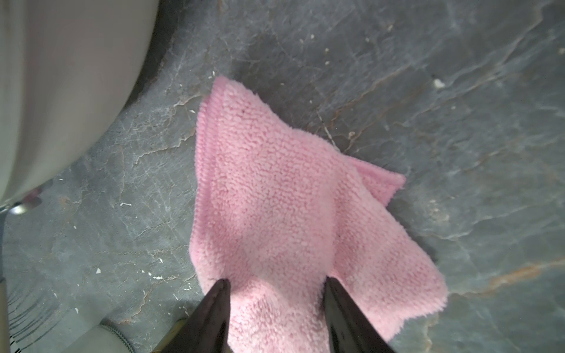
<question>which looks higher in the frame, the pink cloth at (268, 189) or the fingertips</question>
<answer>The pink cloth at (268, 189)</answer>
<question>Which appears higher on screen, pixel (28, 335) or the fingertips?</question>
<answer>The fingertips</answer>
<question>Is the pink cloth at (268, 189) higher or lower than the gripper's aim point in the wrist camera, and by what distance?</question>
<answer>Up: 3.8 centimeters</answer>
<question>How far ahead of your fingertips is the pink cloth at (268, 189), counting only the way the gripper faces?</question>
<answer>2.4 centimeters</answer>
